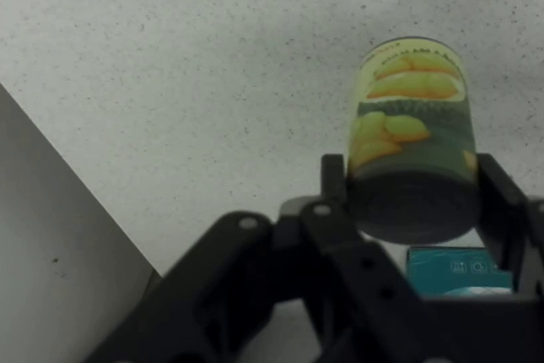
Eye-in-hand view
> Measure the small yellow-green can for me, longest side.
approx. 0.076 m
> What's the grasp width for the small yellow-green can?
approx. 0.041 m
